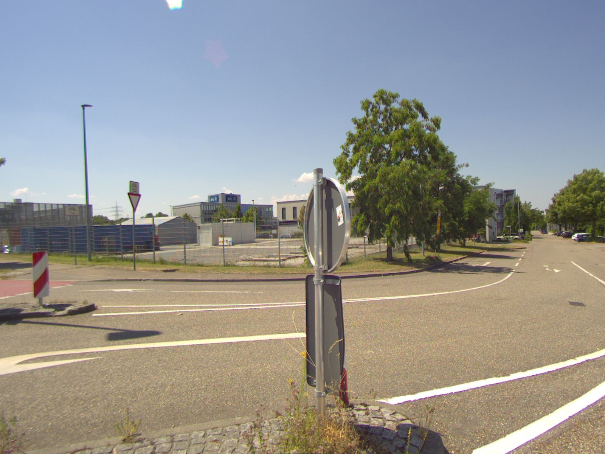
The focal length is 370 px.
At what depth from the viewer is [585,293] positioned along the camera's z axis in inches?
400

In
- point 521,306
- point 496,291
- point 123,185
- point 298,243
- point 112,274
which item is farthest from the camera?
point 123,185

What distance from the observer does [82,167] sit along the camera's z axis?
18.8 metres

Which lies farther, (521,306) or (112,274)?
(112,274)

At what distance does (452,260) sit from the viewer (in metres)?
21.6

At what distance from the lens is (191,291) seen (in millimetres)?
8853

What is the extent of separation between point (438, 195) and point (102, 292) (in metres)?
27.7

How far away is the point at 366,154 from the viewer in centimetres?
2263

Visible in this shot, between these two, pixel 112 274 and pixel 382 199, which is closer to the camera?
pixel 112 274

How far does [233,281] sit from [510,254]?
81.1 ft

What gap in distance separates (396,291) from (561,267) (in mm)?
14198

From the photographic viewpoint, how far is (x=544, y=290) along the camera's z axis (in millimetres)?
10454

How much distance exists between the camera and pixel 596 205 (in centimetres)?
5740

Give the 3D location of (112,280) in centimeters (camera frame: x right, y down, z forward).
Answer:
(-570, 155, 1123)

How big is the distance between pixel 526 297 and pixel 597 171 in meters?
65.4

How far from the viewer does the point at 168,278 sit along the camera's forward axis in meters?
11.9

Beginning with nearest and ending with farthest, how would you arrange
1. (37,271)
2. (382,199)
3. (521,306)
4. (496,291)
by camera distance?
1. (37,271)
2. (521,306)
3. (496,291)
4. (382,199)

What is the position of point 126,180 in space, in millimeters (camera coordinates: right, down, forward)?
(-6828, -1751, 14602)

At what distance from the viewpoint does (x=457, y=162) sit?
30451mm

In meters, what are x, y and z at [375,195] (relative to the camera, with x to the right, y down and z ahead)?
(3.77, -1.57, 19.12)

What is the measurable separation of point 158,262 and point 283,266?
17.5 ft

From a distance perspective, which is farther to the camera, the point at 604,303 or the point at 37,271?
the point at 604,303

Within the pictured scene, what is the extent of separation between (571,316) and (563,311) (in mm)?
350
